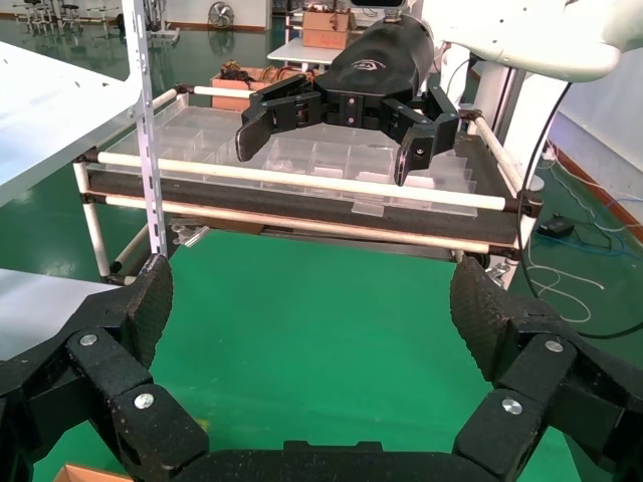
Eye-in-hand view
**Question:** Find the distance between the point at (469, 331) and the camera. In m, please. Format: JSON
**Answer:** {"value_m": 0.146}

**Question:** Which sits in front relative to the camera, the point at (586, 417) or the point at (465, 237)? Format: JSON
**Answer:** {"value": "point at (586, 417)"}

**Question:** Does the point at (114, 165) lie farther from the camera than the point at (583, 299)? Format: JSON
**Answer:** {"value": false}

